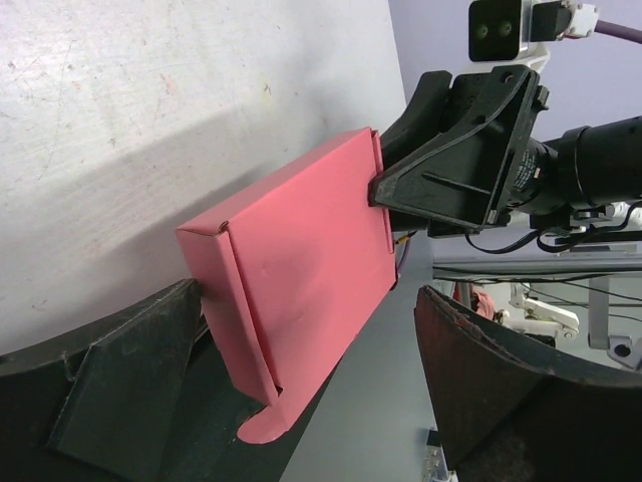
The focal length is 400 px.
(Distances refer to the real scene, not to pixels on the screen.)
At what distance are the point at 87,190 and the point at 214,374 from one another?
0.13m

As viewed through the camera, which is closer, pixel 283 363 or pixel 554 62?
pixel 283 363

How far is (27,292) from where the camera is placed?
15.2 cm

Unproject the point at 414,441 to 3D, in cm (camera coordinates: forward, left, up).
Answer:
(63.3, -15.5, -31.6)

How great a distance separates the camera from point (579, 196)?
28.7cm

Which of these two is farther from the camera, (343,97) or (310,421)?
(343,97)

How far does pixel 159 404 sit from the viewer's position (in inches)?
4.48

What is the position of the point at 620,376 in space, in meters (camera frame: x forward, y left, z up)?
(0.066, -0.051, -0.022)

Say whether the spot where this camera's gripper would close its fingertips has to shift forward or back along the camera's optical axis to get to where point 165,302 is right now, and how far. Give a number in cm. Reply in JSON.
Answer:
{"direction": "back", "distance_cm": 3.2}

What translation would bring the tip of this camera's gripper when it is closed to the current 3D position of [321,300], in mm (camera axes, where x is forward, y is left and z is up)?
(36, -6, -9)

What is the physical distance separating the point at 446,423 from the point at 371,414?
38.9 centimetres

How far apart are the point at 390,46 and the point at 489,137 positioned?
434 mm

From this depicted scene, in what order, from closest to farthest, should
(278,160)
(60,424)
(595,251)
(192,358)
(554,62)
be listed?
(60,424) → (192,358) → (278,160) → (554,62) → (595,251)

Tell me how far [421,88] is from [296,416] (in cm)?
22.9

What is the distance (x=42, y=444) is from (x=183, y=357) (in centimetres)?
6.6

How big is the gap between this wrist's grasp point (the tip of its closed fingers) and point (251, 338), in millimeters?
28

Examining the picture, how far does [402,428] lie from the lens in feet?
1.90

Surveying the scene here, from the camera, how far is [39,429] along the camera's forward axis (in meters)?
0.07

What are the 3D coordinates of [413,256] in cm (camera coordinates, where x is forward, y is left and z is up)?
(66.9, -16.1, -1.9)

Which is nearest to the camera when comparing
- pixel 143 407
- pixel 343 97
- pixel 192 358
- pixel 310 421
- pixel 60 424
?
pixel 60 424

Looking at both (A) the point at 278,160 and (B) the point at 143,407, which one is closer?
(B) the point at 143,407

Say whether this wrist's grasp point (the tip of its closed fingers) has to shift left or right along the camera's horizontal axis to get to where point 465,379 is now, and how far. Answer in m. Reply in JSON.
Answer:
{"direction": "right", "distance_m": 0.041}

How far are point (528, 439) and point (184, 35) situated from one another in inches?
9.93

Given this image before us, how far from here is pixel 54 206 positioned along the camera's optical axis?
16.1 cm

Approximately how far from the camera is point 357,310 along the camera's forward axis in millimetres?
218

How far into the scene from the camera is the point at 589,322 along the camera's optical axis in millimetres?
726

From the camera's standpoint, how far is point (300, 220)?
16.7 centimetres
